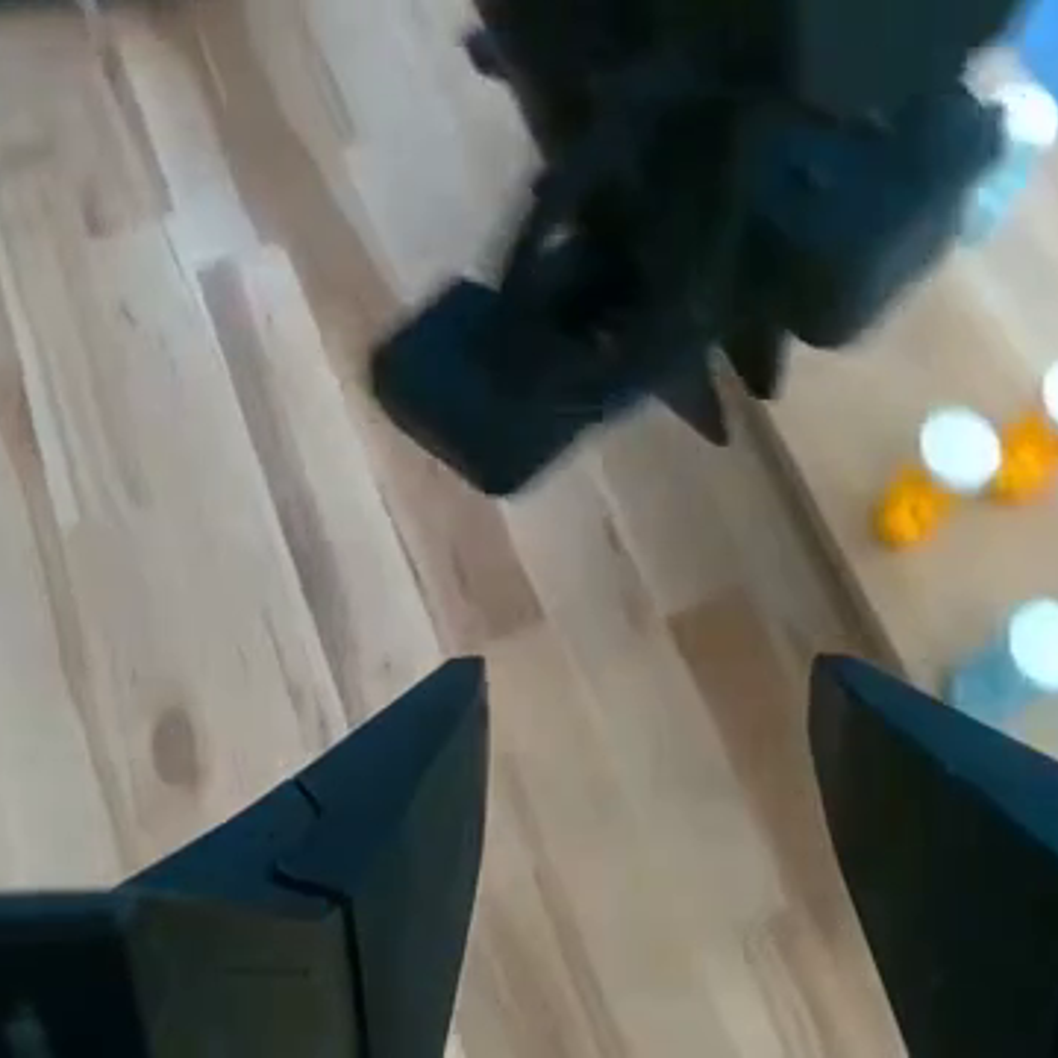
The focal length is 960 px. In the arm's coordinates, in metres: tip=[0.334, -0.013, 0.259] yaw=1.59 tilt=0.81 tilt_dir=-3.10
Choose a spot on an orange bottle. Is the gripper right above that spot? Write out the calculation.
Orange bottle: at (950, 471)
Going straight down, the gripper lands at: (616, 894)
Offset right in the image ~ 0.117 m
Offset up in the image ~ 0.133 m
Image right, in the arm's axes = (cos(yaw), sin(yaw)) = (cos(1.59), sin(1.59)) = (-0.019, 1.000)
Image up, in the arm's axes = (-sin(yaw), cos(yaw)) = (-1.000, -0.019)
Move = offset right * image right + offset up * image up = 0.117 * (-0.019, 1.000) + 0.133 * (-1.000, -0.019) = (-0.135, 0.114) m
Target = tip + move = (0.334, -0.013) + (-0.135, 0.114) = (0.199, 0.101) m
Distance to move = sqrt((-0.135)**2 + 0.114**2) = 0.177 m
Lined up (within 0.02 m)? 0.177 >= 0.02, so no
